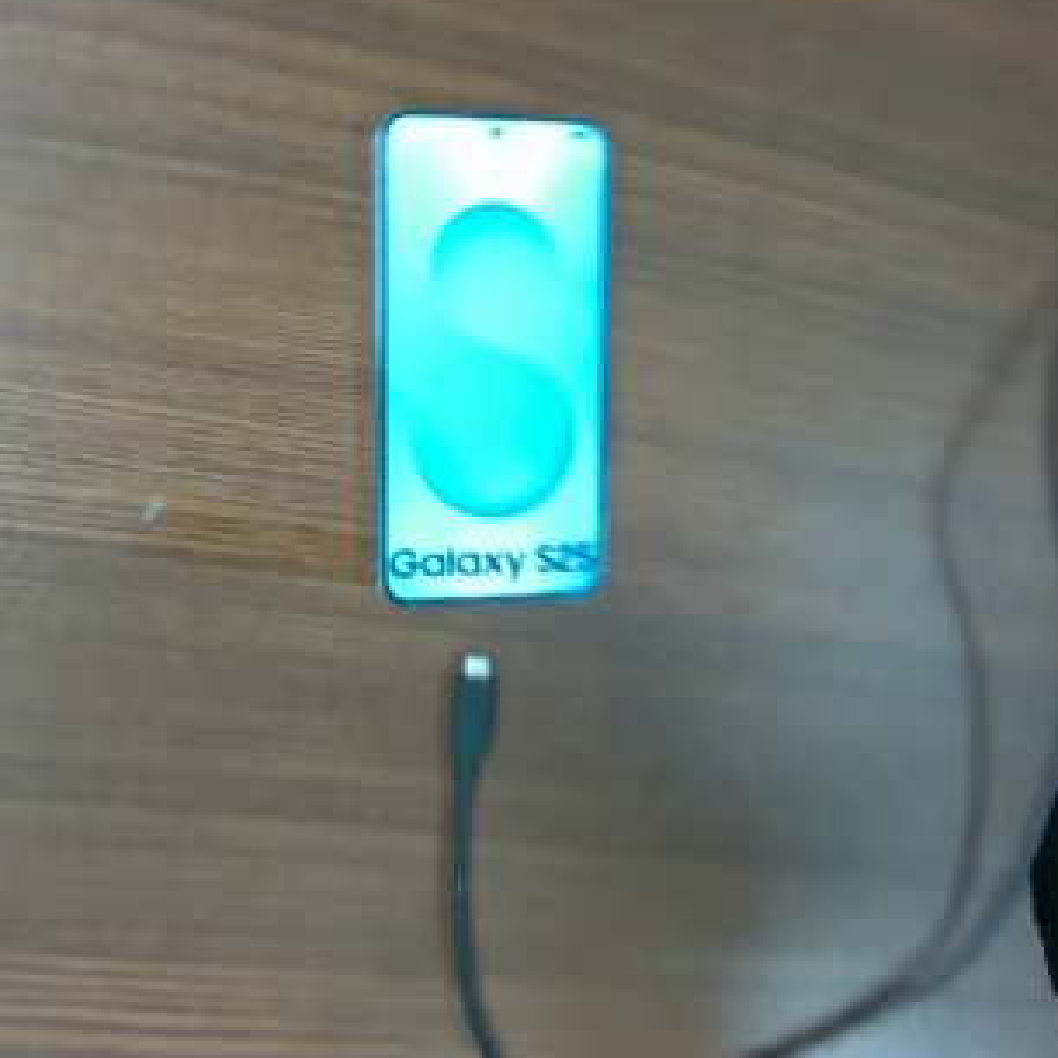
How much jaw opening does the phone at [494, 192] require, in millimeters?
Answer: 69 mm
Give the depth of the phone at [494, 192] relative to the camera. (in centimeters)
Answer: Estimated at 33.5 cm.
